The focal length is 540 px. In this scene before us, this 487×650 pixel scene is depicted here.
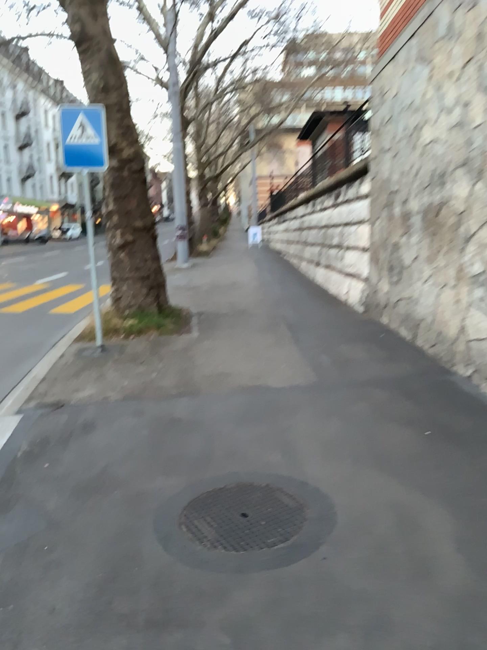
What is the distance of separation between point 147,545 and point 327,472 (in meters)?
1.17

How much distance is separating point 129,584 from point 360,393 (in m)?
2.66

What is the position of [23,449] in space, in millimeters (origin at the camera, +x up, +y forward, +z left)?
(-933, 3844, 1559)

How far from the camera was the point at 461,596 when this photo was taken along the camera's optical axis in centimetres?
217

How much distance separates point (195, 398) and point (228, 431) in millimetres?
819

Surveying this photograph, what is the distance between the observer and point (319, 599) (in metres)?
2.18

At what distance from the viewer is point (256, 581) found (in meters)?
2.31

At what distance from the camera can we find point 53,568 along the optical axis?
98.5 inches

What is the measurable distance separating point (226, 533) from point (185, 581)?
379 millimetres

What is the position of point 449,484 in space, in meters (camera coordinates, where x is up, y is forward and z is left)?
(-0.93, 3.02, -1.15)

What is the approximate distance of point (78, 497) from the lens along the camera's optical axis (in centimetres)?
312

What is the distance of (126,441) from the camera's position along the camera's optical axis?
3.87m

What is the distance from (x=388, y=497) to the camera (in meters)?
2.92

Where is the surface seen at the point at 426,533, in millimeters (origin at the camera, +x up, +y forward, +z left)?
(-1027, 2586, -877)

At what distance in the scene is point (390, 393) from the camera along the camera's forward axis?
447 centimetres

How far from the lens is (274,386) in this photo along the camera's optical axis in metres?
4.87

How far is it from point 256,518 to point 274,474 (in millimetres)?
488
